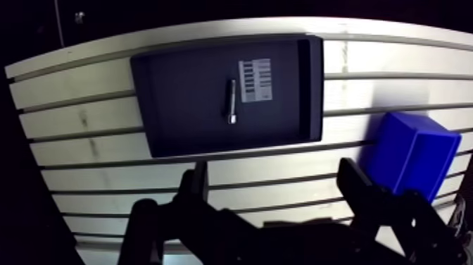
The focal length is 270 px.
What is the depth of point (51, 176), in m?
0.372
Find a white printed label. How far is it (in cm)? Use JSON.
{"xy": [255, 79], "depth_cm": 30.7}
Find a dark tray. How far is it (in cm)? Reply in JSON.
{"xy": [177, 120], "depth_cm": 32.7}
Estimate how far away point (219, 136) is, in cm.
33.7
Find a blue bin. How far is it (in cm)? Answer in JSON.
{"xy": [415, 158], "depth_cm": 36.0}
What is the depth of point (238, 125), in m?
0.331
